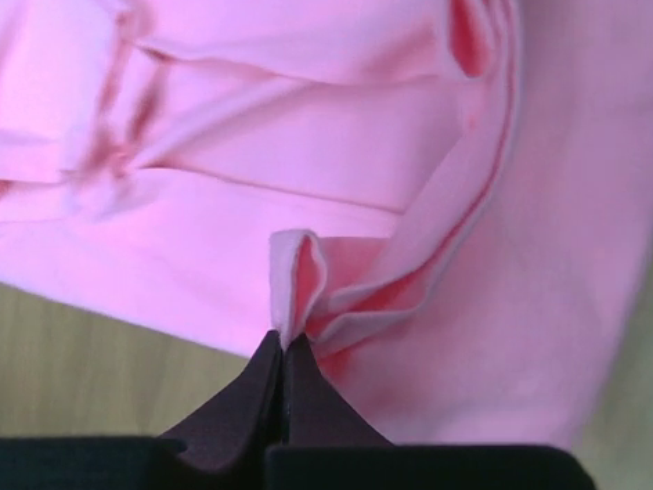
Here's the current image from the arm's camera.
What depth does the camera see the pink shirt @ (x=280, y=146) at?
approx. 25 centimeters
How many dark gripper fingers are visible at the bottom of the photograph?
Two fingers.
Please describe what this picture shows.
A dark gripper is holding part of a pink piece of fabric that lies on a light brownish surface.
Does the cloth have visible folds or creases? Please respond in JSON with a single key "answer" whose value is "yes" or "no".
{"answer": "yes"}
